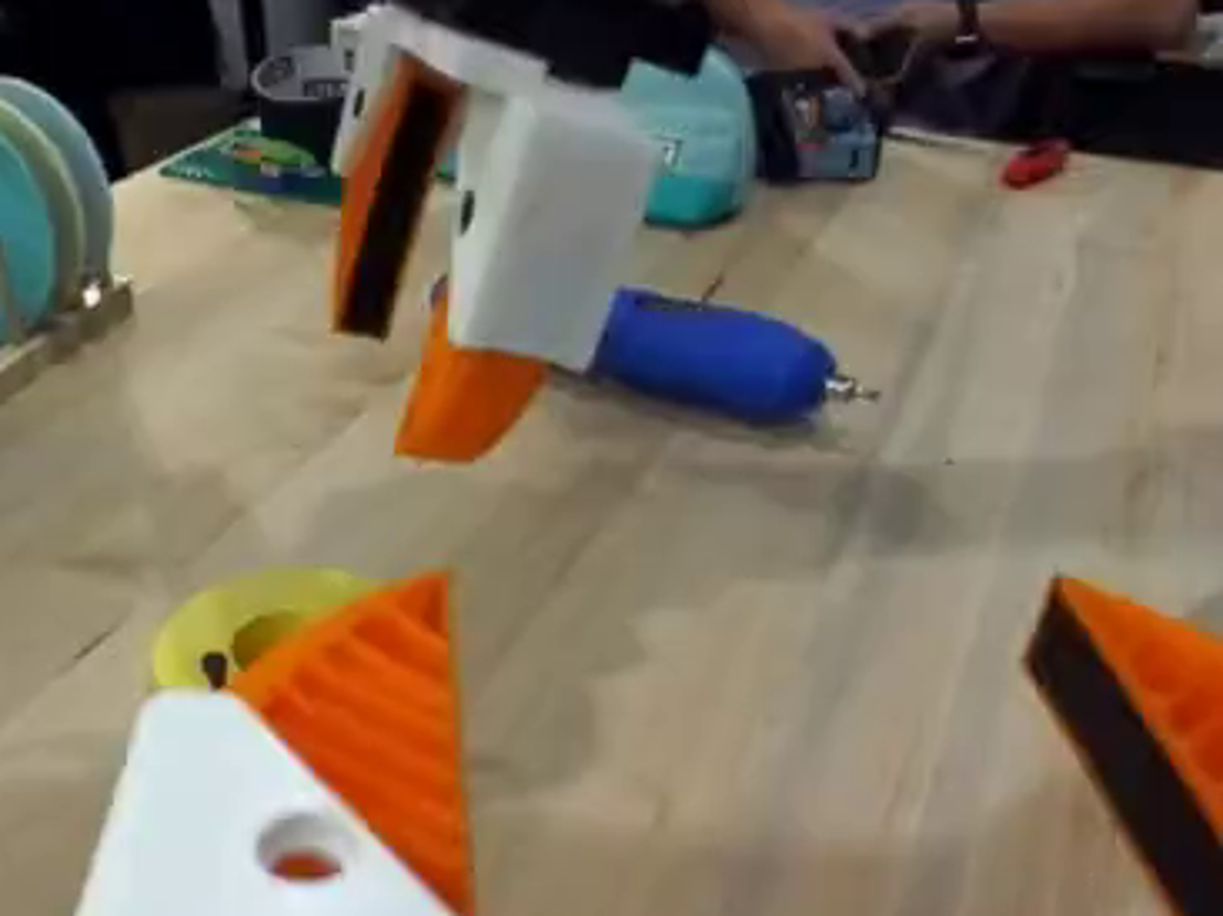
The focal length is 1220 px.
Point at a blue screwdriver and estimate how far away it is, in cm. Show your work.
Pixel: (710, 356)
Edge pixels: (725, 413), (752, 313)
Size in the image = √((752 - 725)² + (413 - 313)²) = 104 px
Physical size ≈ 4.6 cm
Depth = focal length × physical size / size in the image = 1220 × 4.6 / 104 = 54.0 cm
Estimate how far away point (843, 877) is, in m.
0.355
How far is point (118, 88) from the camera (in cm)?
242.5
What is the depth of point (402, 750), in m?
0.159
